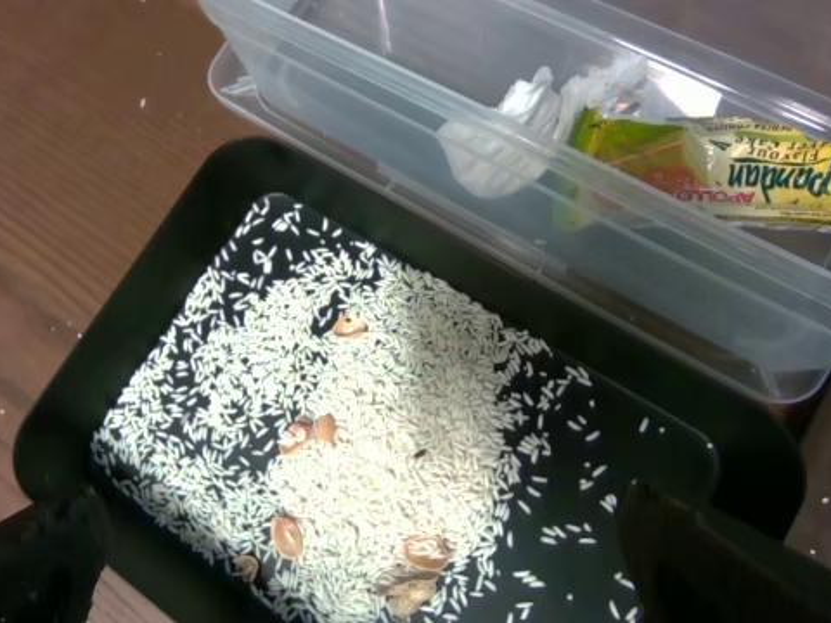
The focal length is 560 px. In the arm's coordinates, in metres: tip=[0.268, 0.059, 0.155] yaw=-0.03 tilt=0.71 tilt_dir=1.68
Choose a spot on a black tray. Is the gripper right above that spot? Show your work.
Black tray: at (255, 170)
Where the gripper would land: (395, 477)
Error right in the image ≈ -0.066 m
Error up in the image ≈ 0.143 m
Image right, in the arm's axes = (cos(yaw), sin(yaw)) = (cos(-0.03), sin(-0.03)) = (1.000, -0.030)
Image up, in the arm's axes = (-sin(yaw), cos(yaw)) = (0.030, 1.000)
Move = error right × image right + error up × image up = -0.066 × (1.000, -0.030) + 0.143 × (0.030, 1.000) = (-0.062, 0.145) m
Goal = tip + move = (0.268, 0.059) + (-0.062, 0.145) = (0.206, 0.204) m
Distance to move = √((-0.062)² + 0.145²) = 0.158 m
Lined up (within 0.02 m)? 0.158 ≥ 0.02, so no
